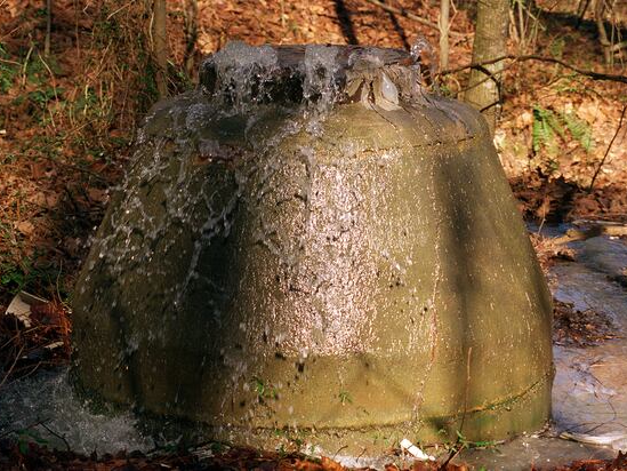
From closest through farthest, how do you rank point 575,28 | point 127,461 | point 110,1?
point 127,461 → point 110,1 → point 575,28

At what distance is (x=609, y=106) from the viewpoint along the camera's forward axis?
10281 millimetres

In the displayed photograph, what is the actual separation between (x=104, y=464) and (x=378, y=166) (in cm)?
162

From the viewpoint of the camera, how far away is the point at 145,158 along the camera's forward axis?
412 centimetres

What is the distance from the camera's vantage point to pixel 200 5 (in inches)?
435

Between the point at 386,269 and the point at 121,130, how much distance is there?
456cm

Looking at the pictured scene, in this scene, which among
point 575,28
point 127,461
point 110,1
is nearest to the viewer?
point 127,461

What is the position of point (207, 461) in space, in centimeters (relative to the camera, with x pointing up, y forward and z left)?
(-89, 361, 42)

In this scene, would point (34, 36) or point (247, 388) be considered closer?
point (247, 388)

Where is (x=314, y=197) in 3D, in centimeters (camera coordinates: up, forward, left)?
(16, 376, 0)

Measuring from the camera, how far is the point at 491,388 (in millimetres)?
3990

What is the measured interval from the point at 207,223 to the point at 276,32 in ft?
25.4

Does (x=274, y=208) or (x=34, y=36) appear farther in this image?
(x=34, y=36)

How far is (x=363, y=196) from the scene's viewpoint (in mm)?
3789

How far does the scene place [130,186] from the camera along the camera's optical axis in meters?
4.17

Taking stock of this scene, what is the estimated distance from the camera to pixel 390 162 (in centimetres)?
382

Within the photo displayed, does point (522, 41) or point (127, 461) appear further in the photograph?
point (522, 41)

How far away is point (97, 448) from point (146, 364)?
406 mm

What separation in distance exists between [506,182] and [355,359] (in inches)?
51.1

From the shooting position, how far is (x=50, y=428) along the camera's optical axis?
13.3ft

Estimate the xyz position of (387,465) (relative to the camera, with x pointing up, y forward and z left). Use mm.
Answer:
(-928, 3705, -299)

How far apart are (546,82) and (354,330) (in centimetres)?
729

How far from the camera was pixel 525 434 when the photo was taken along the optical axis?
4.17 metres
